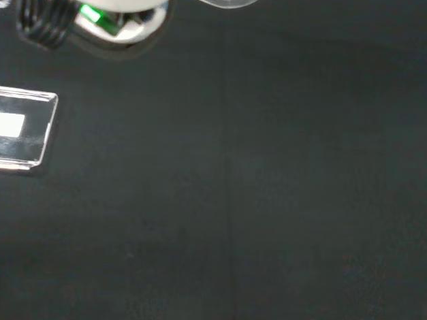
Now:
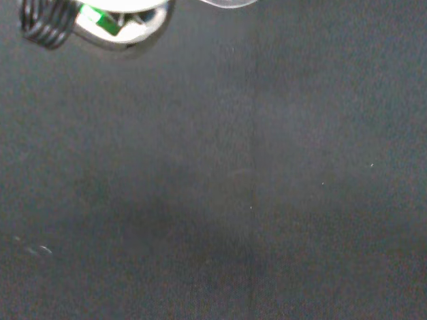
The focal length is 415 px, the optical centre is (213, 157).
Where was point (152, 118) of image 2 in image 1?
[176, 188]
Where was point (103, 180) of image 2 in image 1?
[155, 221]
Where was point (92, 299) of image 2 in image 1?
[158, 278]
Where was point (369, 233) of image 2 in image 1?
[291, 241]
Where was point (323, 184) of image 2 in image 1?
[267, 217]
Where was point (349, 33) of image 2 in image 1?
[275, 139]
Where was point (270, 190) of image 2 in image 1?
[240, 222]
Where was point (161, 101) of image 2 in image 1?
[180, 179]
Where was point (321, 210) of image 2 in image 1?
[267, 231]
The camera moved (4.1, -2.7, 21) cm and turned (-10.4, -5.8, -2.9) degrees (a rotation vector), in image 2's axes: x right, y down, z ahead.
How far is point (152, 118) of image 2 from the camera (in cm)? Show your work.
Match in image 1: (176, 188)
Lens distortion: small
Without the rotation = (176, 188) rotated by (10.4, 5.8, 2.9) degrees = (219, 112)
Parallax in x = 219 - 152 = 67 px
Pixels from centre = 219 - 213 = 6 px
Depth = (focal length * move right - pixels from centre * move ahead) / parallax = (415 * 4.1 - 6 * 21) / 67 = (1701.5 - 126) / 67 = 1575.5 / 67 = 23.5 cm
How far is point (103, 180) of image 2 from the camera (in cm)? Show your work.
Match in image 1: (155, 221)
Lens distortion: small
Without the rotation = (155, 221) rotated by (10.4, 5.8, 2.9) degrees = (197, 143)
Parallax in x = 197 - 103 = 94 px
Pixels from centre = 197 - 213 = -16 px
Depth = (focal length * move right - pixels from centre * move ahead) / parallax = (415 * 4.1 - (-16) * 21) / 94 = (1701.5 - (-336)) / 94 = 2037.5 / 94 = 21.7 cm
